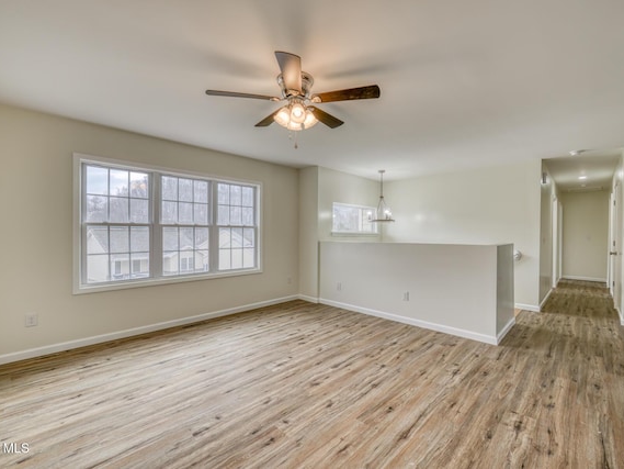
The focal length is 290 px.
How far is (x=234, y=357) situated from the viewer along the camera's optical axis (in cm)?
314

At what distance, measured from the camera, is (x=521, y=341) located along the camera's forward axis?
3.50 meters

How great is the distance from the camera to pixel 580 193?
25.7 ft

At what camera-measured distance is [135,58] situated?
2.16 meters

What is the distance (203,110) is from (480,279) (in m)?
3.71

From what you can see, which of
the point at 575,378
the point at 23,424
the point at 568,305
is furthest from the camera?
the point at 568,305

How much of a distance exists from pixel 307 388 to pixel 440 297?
228 cm

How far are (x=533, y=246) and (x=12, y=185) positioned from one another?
697 centimetres

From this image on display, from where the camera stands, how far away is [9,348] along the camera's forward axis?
3.06m

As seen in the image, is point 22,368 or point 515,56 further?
point 22,368

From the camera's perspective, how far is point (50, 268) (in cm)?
326

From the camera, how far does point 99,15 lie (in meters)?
1.75

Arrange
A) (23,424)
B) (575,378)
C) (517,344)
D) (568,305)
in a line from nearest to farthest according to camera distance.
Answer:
1. (23,424)
2. (575,378)
3. (517,344)
4. (568,305)

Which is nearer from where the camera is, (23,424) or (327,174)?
(23,424)

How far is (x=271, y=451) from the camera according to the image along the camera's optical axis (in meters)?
1.81

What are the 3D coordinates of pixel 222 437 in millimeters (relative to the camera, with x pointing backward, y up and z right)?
(-1941, -1345, -592)

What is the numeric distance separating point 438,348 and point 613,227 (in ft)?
16.2

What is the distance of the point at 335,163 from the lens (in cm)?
521

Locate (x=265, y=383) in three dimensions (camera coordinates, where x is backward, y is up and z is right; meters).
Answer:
(-2.60, -1.33, -0.41)

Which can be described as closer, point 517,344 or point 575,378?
point 575,378

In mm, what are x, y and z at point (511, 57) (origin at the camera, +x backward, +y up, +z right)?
(-2000, 1253, 1420)

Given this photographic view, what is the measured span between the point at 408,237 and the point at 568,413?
4693 mm

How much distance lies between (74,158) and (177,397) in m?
2.86
